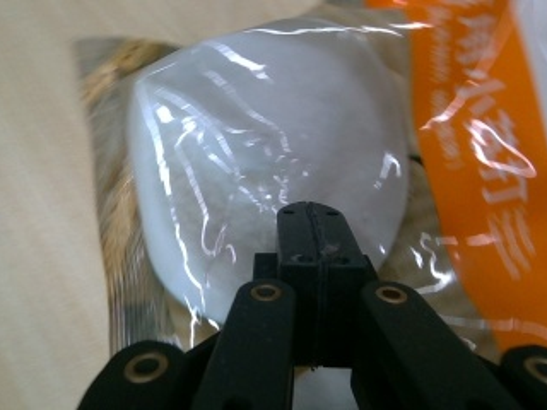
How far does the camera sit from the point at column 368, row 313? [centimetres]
6.7
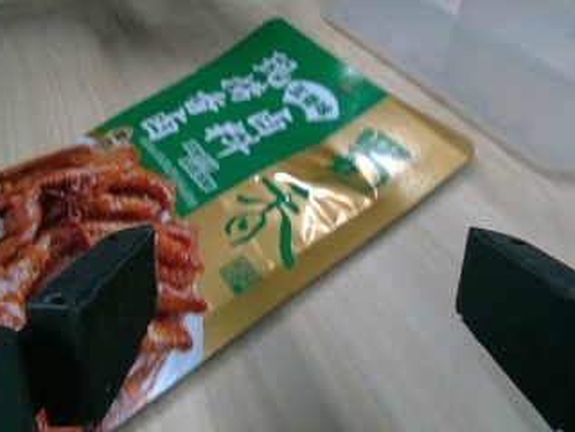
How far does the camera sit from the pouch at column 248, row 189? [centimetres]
18.1
